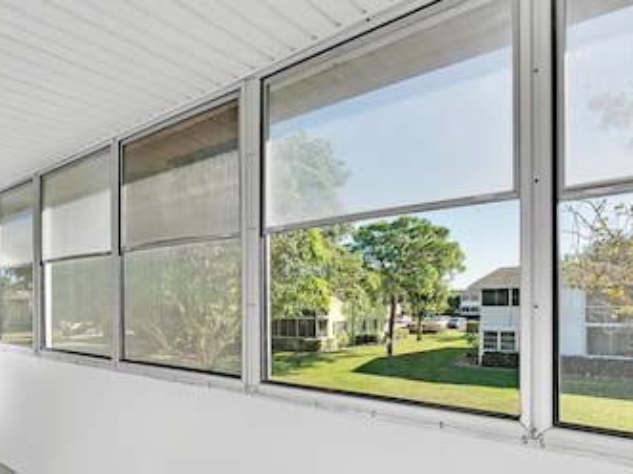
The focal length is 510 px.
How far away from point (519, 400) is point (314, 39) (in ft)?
5.38

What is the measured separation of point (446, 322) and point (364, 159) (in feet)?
2.41

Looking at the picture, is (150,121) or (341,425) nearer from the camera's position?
(341,425)

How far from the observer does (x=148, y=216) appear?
314 centimetres

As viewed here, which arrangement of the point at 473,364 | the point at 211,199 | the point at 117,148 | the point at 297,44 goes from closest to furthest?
the point at 473,364 → the point at 297,44 → the point at 211,199 → the point at 117,148

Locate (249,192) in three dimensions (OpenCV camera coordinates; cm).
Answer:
(-33, -21, 253)

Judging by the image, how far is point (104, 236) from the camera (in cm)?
346

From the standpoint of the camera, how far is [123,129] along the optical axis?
3289mm

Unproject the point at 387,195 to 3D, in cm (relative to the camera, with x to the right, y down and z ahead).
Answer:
(28, -16, 203)

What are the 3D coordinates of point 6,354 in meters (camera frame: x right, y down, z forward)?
(-2.70, 1.04, 4.40)

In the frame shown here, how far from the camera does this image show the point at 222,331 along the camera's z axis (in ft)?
8.78

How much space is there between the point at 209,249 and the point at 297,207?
2.27 ft

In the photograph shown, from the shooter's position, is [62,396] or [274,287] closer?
[274,287]

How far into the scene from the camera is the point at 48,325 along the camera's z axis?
4031 mm

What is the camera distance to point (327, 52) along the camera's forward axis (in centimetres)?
228

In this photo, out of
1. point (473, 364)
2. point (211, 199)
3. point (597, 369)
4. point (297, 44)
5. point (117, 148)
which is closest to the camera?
point (597, 369)

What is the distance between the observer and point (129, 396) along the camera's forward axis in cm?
303

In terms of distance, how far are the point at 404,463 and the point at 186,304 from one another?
5.25ft

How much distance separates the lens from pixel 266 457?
88.0 inches

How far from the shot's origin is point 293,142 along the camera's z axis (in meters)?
2.41

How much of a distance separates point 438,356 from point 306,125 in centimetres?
118

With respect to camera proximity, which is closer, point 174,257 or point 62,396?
point 174,257

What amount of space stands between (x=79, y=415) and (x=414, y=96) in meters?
3.05
